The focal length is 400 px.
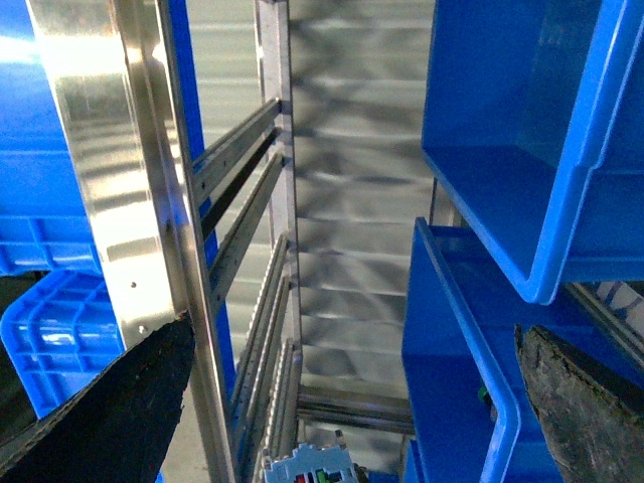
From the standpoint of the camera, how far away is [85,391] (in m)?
0.071

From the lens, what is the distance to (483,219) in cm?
42.1

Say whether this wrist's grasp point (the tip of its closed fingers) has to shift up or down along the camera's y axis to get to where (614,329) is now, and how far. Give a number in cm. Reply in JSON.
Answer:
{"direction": "down", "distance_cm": 7.2}

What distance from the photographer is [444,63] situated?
0.626m

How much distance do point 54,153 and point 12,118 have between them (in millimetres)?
39

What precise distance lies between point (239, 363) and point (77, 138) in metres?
0.566

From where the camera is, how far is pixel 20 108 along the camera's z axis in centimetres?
31.7

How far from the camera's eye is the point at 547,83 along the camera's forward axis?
23.17 inches

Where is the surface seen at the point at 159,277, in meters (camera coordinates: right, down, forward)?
(-0.156, 0.030, 0.381)

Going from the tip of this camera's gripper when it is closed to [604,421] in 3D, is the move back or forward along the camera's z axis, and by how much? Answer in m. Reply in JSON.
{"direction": "back", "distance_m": 0.028}

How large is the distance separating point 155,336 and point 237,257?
1.904ft

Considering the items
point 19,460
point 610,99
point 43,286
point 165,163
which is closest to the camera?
point 19,460

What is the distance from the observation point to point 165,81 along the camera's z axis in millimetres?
307

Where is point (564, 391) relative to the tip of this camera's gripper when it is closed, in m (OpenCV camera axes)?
(0.042, 0.008, -0.018)

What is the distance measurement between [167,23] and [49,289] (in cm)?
34.5

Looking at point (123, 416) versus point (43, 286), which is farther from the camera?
point (43, 286)

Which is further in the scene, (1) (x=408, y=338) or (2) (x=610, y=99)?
(1) (x=408, y=338)

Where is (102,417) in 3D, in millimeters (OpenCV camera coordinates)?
(-37, 29, 67)

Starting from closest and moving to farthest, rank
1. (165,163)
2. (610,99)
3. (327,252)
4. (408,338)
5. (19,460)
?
(19,460) → (610,99) → (165,163) → (408,338) → (327,252)

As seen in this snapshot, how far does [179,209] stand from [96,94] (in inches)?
4.52

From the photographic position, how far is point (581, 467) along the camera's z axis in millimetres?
78

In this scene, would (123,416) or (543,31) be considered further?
(543,31)

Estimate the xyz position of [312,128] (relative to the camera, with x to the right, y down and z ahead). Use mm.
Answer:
(-32, -353, 1209)

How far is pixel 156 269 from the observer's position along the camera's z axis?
0.377 metres

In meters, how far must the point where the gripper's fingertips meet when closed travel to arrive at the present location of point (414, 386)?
0.763

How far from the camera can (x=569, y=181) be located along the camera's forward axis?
0.837 ft
